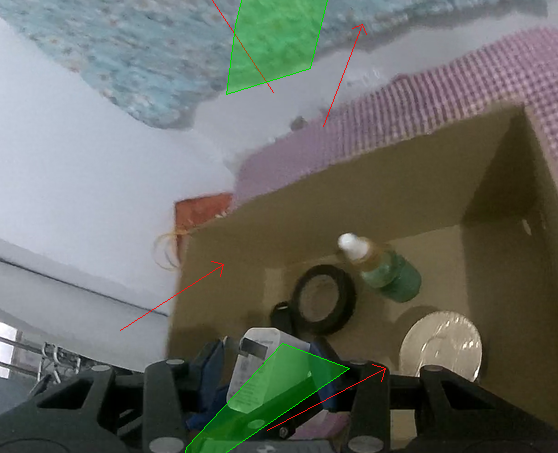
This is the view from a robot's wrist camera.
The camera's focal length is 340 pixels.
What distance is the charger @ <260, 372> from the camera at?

The charger @ <260, 372> sits about 12.8 centimetres away.

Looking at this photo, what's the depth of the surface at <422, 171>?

I'd say 21.3 centimetres.

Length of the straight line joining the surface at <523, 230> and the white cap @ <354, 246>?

Roughly 14.2 centimetres.

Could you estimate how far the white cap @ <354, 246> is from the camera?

Roughly 21.0 centimetres.

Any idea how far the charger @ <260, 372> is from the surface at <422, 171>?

It's about 16.4 centimetres.

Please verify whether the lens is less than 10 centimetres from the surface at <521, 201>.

No

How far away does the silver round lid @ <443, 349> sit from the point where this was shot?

18.9 centimetres.

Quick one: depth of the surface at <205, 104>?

About 100.4 centimetres.

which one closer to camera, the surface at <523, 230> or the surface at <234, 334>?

It looks like the surface at <523, 230> is nearer.

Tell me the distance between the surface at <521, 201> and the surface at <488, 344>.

Straight line: 10.7 centimetres.

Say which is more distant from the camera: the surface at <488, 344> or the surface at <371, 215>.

The surface at <371, 215> is further.

